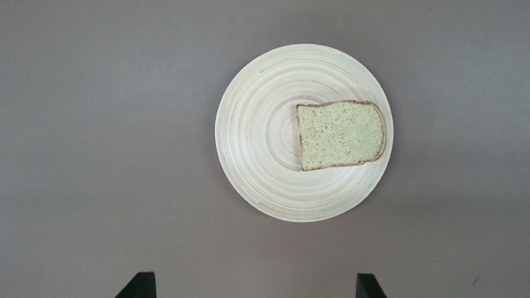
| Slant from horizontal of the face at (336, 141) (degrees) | 12 |
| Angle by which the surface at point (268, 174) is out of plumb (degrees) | 73 |
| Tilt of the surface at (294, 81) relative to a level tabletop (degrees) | 17 |
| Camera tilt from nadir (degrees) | 8 |
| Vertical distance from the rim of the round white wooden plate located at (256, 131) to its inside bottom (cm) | 3.3 |
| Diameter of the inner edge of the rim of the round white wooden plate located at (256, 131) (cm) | 28.5 |
